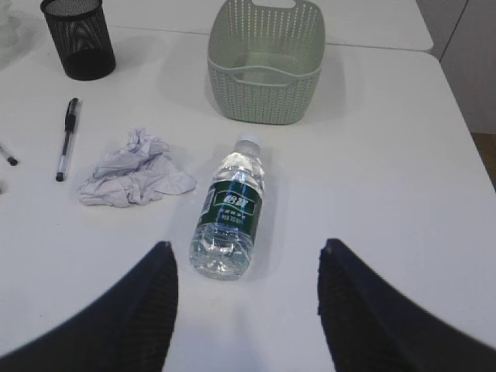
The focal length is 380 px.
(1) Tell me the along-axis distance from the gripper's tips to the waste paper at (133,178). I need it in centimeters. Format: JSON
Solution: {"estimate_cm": 29.1}
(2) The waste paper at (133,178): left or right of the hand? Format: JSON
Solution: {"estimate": "left"}
